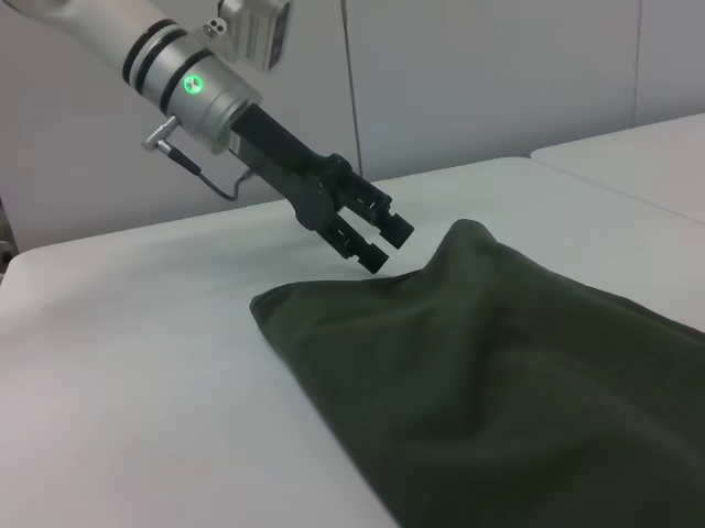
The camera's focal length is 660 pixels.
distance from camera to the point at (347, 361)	42 centimetres
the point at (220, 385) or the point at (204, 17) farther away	The point at (204, 17)
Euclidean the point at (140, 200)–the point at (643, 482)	60 centimetres
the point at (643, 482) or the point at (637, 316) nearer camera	The point at (643, 482)
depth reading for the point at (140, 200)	74 centimetres
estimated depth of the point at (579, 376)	38 centimetres
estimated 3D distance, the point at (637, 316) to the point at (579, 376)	8 centimetres
